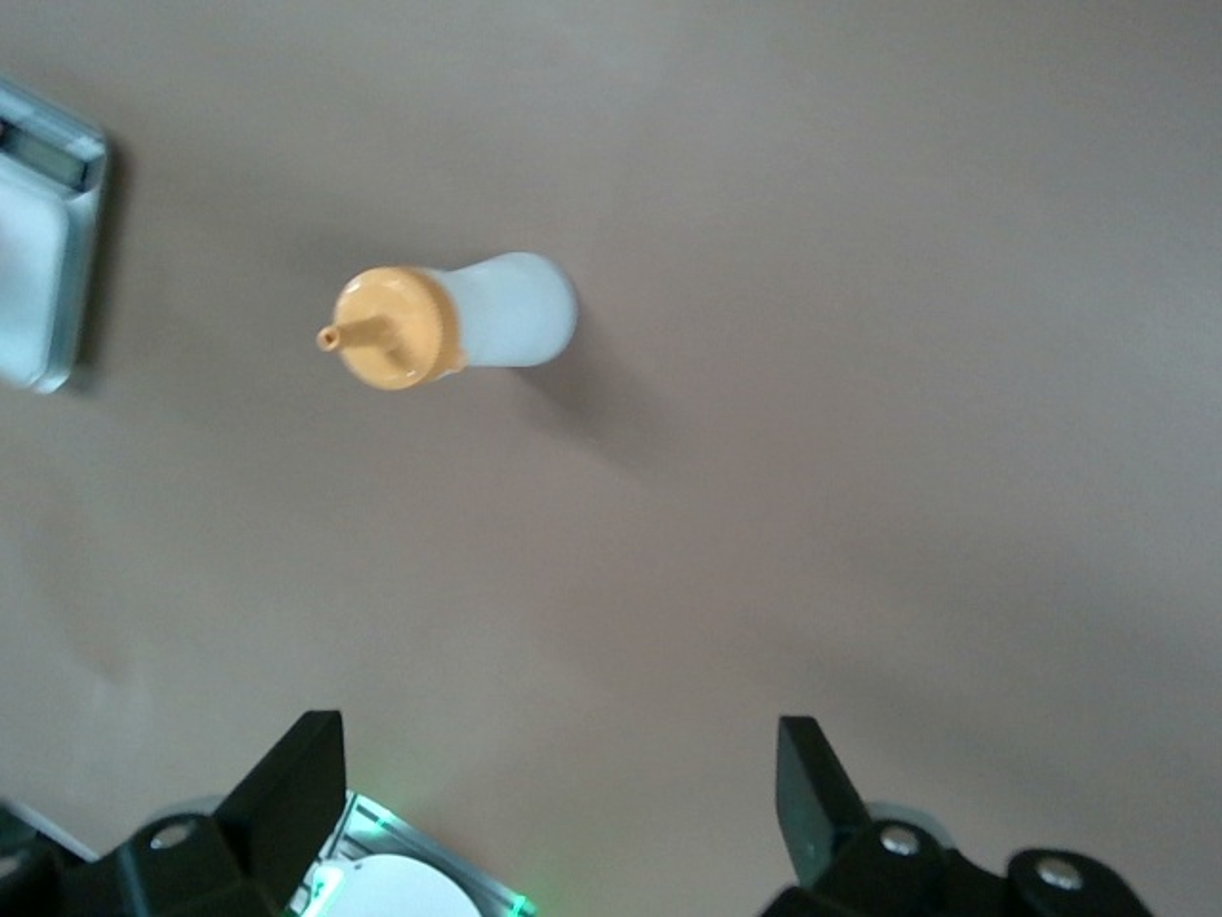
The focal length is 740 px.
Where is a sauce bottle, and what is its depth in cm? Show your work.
Location: (459, 325)
Endpoints: (440, 270), (454, 372)
Span in the image = sqrt((454 - 440)^2 + (372 - 270)^2) = 103 px
Actual span ≈ 4.7 cm
Depth = focal length * actual span / span in the image = 740 * 4.7 / 103 = 33.8 cm
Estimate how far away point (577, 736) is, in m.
0.539
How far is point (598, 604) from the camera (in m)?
0.506
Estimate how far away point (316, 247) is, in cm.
49.6
